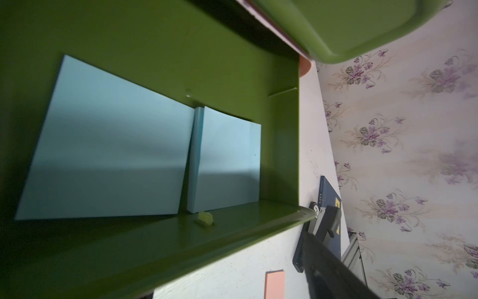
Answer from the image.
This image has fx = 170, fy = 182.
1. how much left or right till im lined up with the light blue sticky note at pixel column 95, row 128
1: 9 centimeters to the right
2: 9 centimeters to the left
2
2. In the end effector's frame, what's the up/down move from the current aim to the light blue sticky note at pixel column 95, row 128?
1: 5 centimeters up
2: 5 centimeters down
1
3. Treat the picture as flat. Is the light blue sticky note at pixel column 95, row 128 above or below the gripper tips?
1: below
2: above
2
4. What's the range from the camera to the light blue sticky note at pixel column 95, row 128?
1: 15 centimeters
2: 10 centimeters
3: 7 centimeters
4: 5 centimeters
2
